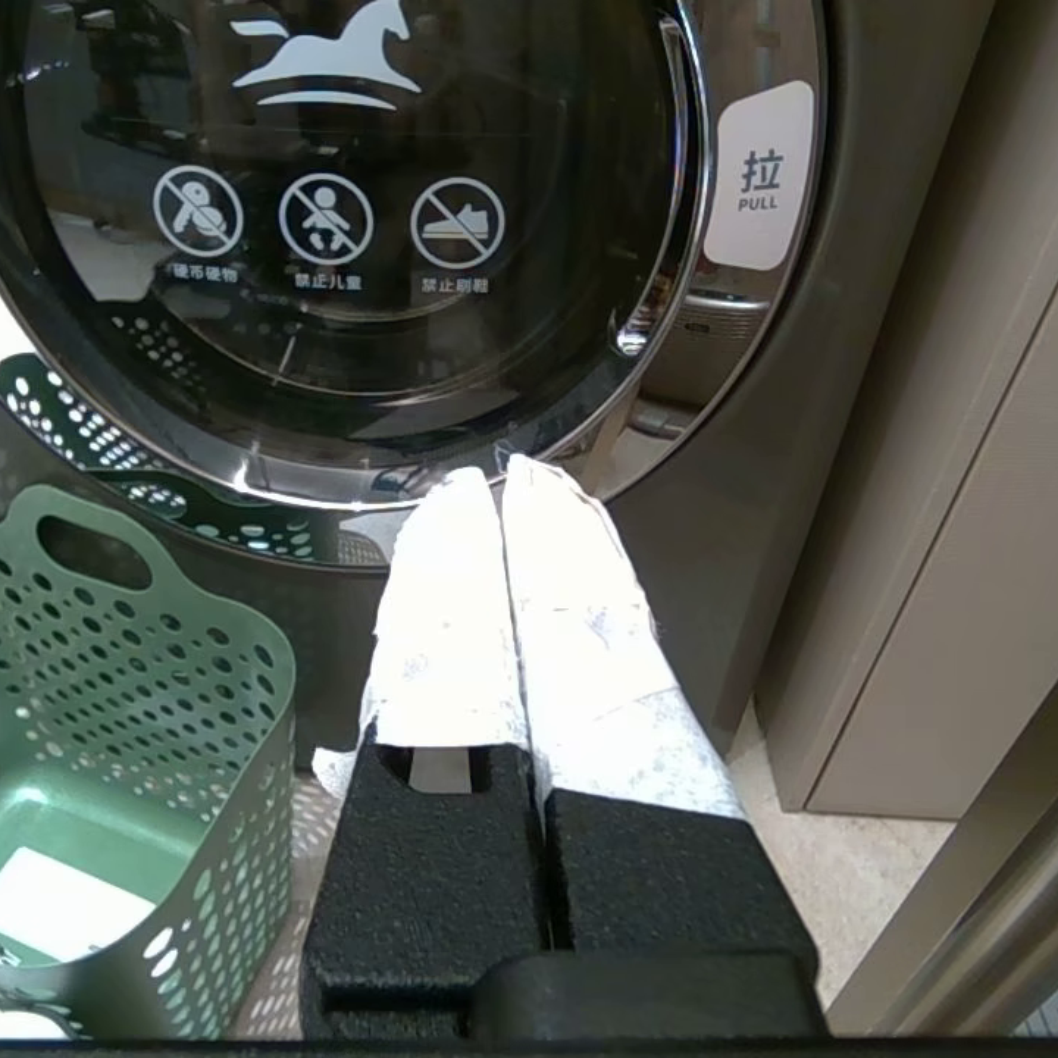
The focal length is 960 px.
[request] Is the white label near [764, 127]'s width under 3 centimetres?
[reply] no
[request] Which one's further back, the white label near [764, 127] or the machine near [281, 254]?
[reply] the machine
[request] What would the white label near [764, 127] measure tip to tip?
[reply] 9.2 centimetres
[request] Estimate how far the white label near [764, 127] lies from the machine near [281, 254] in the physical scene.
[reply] 27.2 centimetres
